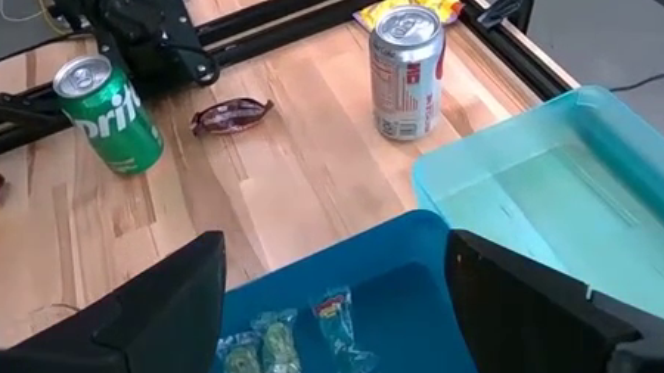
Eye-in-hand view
**For this image, determine the depth of pixel [177, 182].**
around 49.0 cm

**how far away is pixel [453, 93] from the camera in this shot**
around 51.9 cm

**What's the camera's distance to pixel [164, 149]?**
around 51.6 cm

**Compare pixel [467, 183] with pixel [663, 115]: which one is closer to the camera?**
pixel [467, 183]

**between pixel [250, 313] and pixel [374, 77] which is further from camera**
pixel [374, 77]

